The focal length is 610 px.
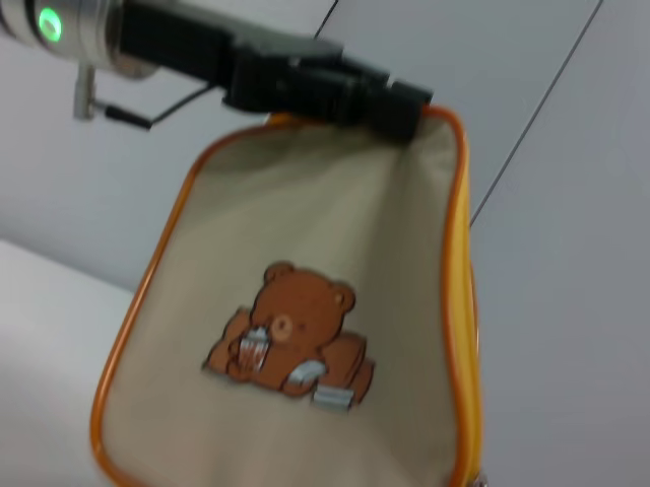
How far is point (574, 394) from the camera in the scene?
0.507 meters

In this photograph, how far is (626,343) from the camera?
498 mm

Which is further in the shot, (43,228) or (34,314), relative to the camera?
(43,228)

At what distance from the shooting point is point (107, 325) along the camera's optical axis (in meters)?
0.620

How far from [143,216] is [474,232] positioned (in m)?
0.480

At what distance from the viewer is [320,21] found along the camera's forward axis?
94.9 cm

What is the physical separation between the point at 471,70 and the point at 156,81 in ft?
1.337

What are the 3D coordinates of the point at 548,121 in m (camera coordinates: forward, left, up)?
(0.638, -0.223, 0.128)

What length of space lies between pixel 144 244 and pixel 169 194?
0.263ft

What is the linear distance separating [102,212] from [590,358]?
0.631 metres

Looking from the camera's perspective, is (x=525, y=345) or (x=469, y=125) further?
(x=469, y=125)

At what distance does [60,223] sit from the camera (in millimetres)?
805

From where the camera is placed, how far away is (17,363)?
18.58 inches

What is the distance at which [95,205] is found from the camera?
82.7 centimetres

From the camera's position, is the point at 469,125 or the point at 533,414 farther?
the point at 469,125

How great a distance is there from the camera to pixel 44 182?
30.45 inches

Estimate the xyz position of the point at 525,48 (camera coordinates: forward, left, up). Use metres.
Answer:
(0.694, -0.217, 0.221)
